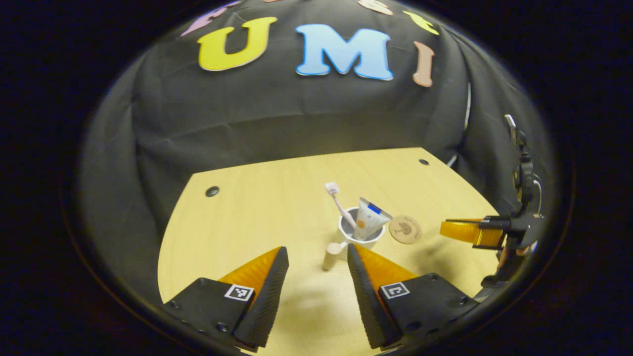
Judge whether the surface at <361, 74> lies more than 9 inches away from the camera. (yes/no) yes
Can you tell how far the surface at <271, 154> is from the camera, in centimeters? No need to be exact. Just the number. 69
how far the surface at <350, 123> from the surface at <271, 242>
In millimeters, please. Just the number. 621
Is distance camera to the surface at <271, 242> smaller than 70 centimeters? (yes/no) yes
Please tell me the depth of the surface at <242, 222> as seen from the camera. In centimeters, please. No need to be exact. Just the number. 39
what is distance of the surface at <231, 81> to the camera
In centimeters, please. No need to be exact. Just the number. 46
